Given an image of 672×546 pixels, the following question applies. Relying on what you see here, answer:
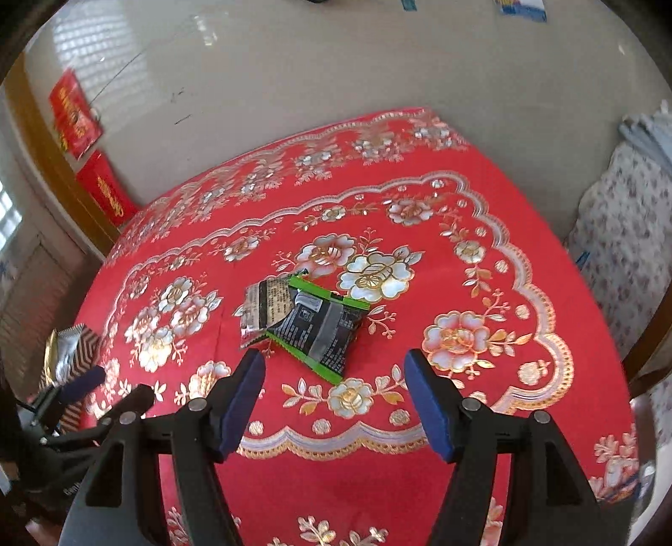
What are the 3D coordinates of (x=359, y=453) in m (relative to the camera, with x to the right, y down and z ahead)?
(0.015, 0.113, 0.134)

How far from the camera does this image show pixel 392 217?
0.26 meters

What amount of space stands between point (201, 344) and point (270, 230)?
15.5cm

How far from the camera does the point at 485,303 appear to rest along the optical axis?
6.80 inches

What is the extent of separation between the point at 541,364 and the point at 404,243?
15.7cm

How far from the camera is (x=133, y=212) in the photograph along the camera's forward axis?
23.79 inches

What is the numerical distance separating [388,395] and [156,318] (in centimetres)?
28.4

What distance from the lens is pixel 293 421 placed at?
0.519 ft

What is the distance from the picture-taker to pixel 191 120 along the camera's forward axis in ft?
1.53

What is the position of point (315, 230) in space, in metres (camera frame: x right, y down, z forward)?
(-0.022, -0.047, 0.281)

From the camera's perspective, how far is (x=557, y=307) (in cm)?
14.7

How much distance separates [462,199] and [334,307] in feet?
0.61

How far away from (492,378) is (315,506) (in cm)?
14.2

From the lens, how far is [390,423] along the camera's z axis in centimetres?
14.2

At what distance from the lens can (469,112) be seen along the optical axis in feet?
1.55

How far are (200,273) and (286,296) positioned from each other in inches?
6.25

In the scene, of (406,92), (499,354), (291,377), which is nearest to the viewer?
(499,354)

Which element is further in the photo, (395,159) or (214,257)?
(395,159)

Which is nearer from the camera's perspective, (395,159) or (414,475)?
(414,475)

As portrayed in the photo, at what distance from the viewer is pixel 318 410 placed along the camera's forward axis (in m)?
0.16

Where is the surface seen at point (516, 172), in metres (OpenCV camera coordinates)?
(0.517, -0.295, 0.577)

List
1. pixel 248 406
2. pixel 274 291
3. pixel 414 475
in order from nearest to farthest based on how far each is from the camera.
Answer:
pixel 248 406, pixel 414 475, pixel 274 291

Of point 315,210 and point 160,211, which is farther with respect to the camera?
point 160,211
